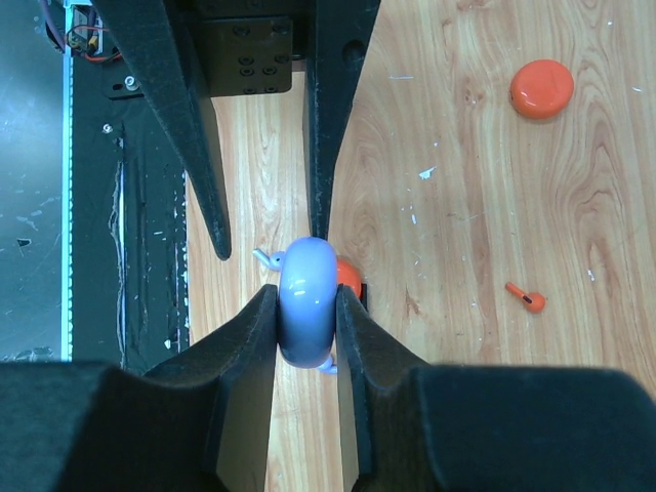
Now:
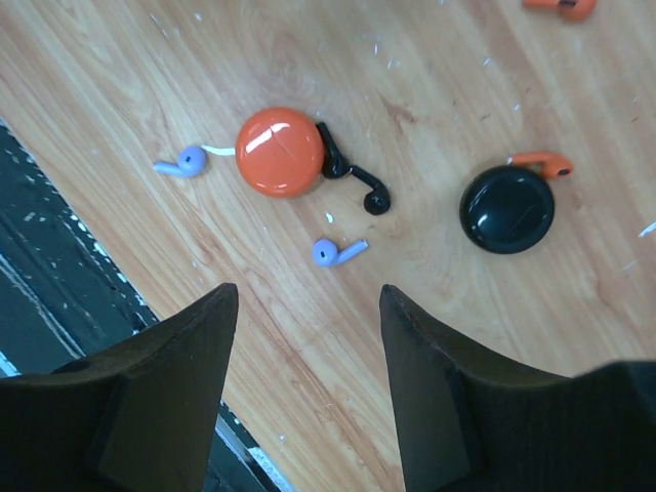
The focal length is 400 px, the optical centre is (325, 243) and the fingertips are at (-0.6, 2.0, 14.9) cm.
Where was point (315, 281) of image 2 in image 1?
[306, 376]
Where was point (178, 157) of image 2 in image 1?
[272, 255]
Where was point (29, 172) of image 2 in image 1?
[177, 209]
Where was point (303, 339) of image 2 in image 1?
[275, 412]
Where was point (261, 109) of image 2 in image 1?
[336, 256]
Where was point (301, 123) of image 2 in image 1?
[353, 277]
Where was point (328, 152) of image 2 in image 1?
[360, 302]
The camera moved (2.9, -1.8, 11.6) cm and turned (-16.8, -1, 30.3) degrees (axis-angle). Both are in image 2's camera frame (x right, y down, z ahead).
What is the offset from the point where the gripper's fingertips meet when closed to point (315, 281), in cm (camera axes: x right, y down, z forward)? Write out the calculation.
Match in image 1: (306, 376)
Lens distortion: small
With the camera's turn undone = (306, 376) rotated by (16.8, 1, -30.3) degrees = (350, 249)
Shift in x = 350 − 315 = 35 px
Pixels from centre = 350 − 325 = 25 px
Depth = (focal length × move right − pixels from centre × move ahead) ÷ shift = (400 × 2.9 − 25 × 11.6) ÷ 35 = (1160 − 290) ÷ 35 = 870 ÷ 35 = 24.9 cm
Right of the camera = (x − centre x) × depth ÷ focal length = (315 − 325) × 24.9 ÷ 400 = -0.6 cm
Down from the camera = (y − centre y) × depth ÷ focal length = (281 − 243) × 24.9 ÷ 400 = 2.4 cm
Offset = (right, down, depth) − fingertips = (-0.6, 2.4, 24.9) − (-0.6, 2.0, 14.9) = (0.0, 0.4, 10.0) cm
Between the fingers? no
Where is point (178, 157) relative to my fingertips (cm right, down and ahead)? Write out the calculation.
Match in image 1: (272, 255)
Lens distortion: small
With the camera's turn undone = (272, 255) rotated by (16.8, 1, -30.3) degrees = (260, 165)
Shift in x = 260 − 178 = 82 px
Pixels from centre = 260 − 325 = -65 px
Depth = (focal length × move right − pixels from centre × move ahead) ÷ shift = (400 × 2.9 − (-65) × 11.6) ÷ 82 = (1160 − (-754)) ÷ 82 = 1914 ÷ 82 = 23.3 cm
Right of the camera = (x − centre x) × depth ÷ focal length = (178 − 325) × 23.3 ÷ 400 = -8.6 cm
Down from the camera = (y − centre y) × depth ÷ focal length = (157 − 243) × 23.3 ÷ 400 = -5.0 cm
Offset = (right, down, depth) − fingertips = (-8.6, -5.0, 23.3) − (-0.6, 2.0, 14.9) = (-8.0, -7.0, 8.4) cm
Between the fingers? no
